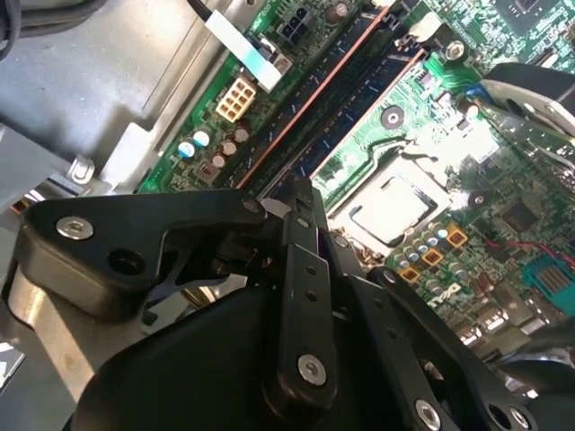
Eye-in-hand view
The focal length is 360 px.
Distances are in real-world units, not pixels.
[request] Straight-line distance, the spot at (409, 159) to the spot at (194, 298)?
[reply] 6.1 in
[request] Which one is farther, camera-wise: the spot at (136, 257) or the spot at (181, 164)?
[reply] The spot at (181, 164)
[request] What is the depth value of the processor socket near (395, 206)?
[reply] 7.9 in
[request] the spot at (194, 298) vs the spot at (237, 114), which is further away
[reply] The spot at (194, 298)
[request] How distant is the spot at (181, 164) from the processor socket near (395, 206)?
[reply] 4.7 in
[request] Estimate depth: the spot at (574, 224).
[reply] 8.5 in
[request] Camera distance of the spot at (501, 227)?
[reply] 8.5 in
[request] Depth reading at the spot at (409, 159)?
[reply] 7.4 in
